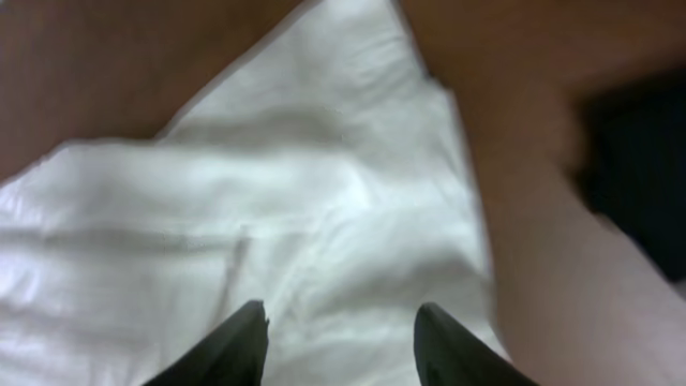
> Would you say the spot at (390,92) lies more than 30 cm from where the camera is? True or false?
false
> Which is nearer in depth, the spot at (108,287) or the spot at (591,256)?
Should be the spot at (591,256).
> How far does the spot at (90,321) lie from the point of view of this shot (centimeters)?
The depth is 31.2 cm.
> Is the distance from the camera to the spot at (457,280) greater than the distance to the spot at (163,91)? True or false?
false
